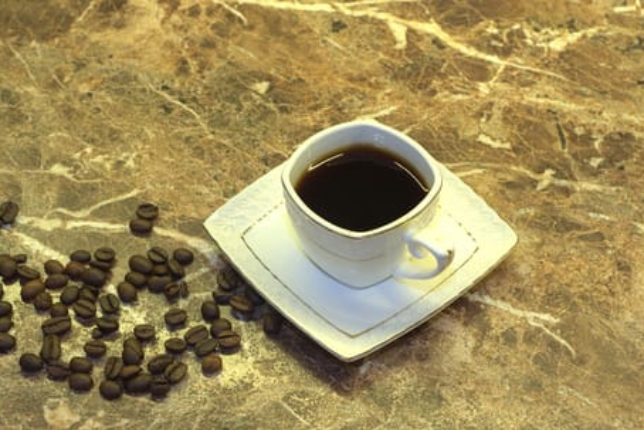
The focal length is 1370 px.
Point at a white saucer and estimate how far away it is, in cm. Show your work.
Position in the image: (338, 301)
Edges: (230, 261), (500, 261)
Span in the image = 500 - 230 = 270 px
Real span ≈ 11.9 cm
Depth = focal length · real span / span in the image = 1370 · 11.9 / 270 = 60.4 cm
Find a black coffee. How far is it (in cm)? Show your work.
Position in the image: (361, 189)
Edges: (295, 188), (426, 189)
Span in the image = √((426 - 295)² + (189 - 188)²) = 131 px
Real span ≈ 5.6 cm
Depth = focal length · real span / span in the image = 1370 · 5.6 / 131 = 58.6 cm
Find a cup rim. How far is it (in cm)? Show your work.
Position in the image: (379, 229)
Edges: (282, 179), (441, 183)
Span in the image = √((441 - 282)² + (183 - 179)²) = 159 px
Real span ≈ 6.6 cm
Depth = focal length · real span / span in the image = 1370 · 6.6 / 159 = 56.9 cm
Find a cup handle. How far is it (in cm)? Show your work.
Position in the image: (423, 253)
Edges: (393, 273), (451, 244)
Span in the image = √((451 - 393)² + (273 - 244)²) = 65 px
Real span ≈ 2.7 cm
Depth = focal length · real span / span in the image = 1370 · 2.7 / 65 = 56.9 cm
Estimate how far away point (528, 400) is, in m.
0.589
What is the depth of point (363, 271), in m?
0.588
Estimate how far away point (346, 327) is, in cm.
58.9
